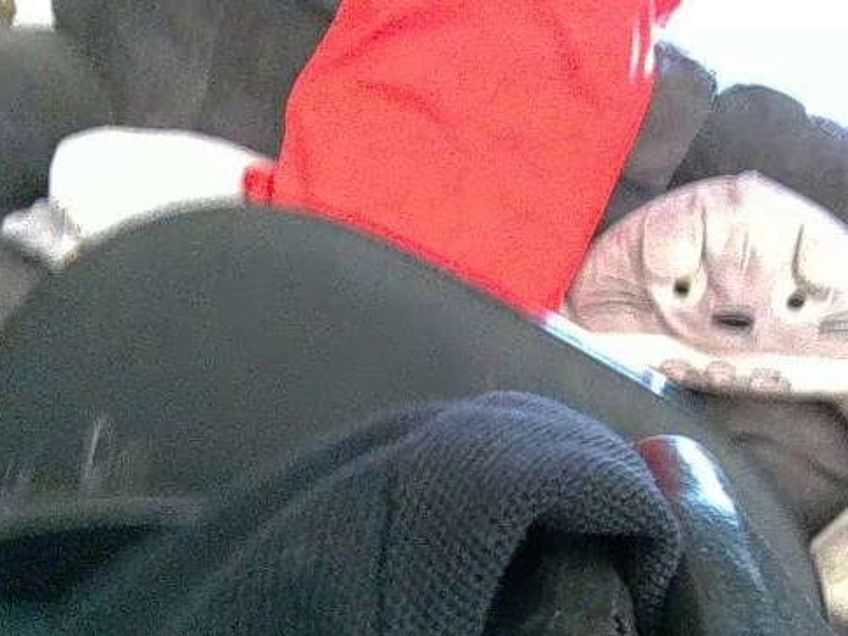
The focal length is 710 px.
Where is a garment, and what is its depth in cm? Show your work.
Pixel: (465, 132)
Opposite edges: (323, 40), (623, 164)
Apparent size = sqrt((623 - 323)^2 + (164 - 40)^2) = 325 px
Real size ≈ 36.3 cm
Distance = focal length * real size / apparent size = 710 * 36.3 / 325 = 79.3 cm
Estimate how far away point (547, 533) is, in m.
0.065
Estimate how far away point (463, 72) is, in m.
0.771
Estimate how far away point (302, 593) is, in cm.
6.3
